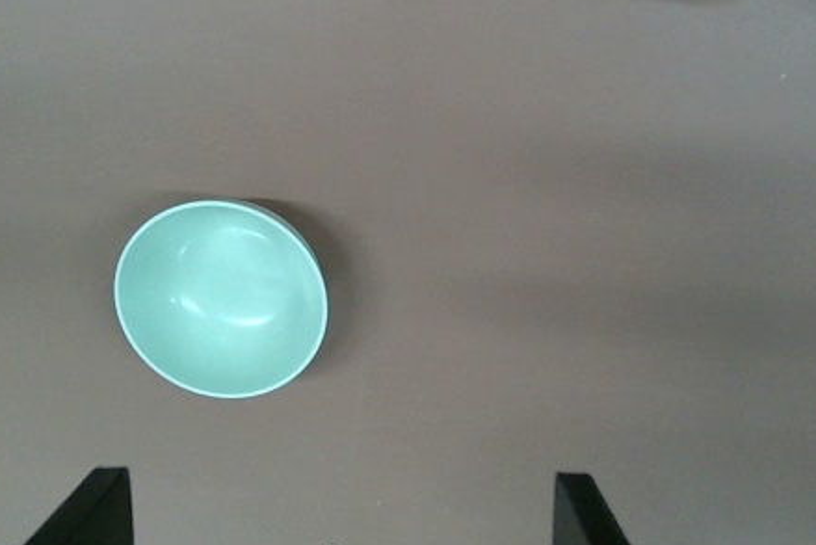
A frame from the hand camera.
forward gap from fingertips along the tool axis to the pale green bowl seen at <220, 287> (millimeters):
333
sideways move to the pale green bowl seen at <220, 287> (millimeters):
left: 108
